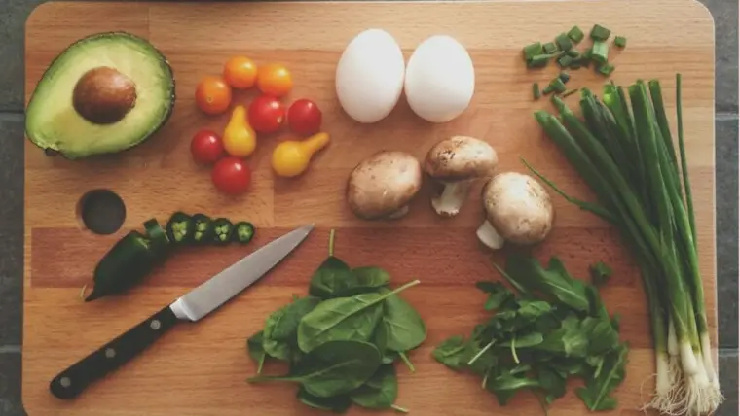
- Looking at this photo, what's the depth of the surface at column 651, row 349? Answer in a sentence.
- The distance between the lens and the surface at column 651, row 349 is 79.1 cm.
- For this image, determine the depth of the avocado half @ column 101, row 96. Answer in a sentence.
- The avocado half @ column 101, row 96 appears at a camera distance of 74.1 cm.
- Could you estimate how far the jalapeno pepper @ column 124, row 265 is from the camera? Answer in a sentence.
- Looking through the camera, the jalapeno pepper @ column 124, row 265 is about 78.2 cm away.
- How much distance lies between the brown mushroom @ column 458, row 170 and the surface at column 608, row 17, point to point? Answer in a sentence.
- Between the brown mushroom @ column 458, row 170 and the surface at column 608, row 17, the distance is 14.7 cm.
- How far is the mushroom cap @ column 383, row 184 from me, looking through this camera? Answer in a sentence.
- The distance from the camera to the mushroom cap @ column 383, row 184 is 75.8 cm.
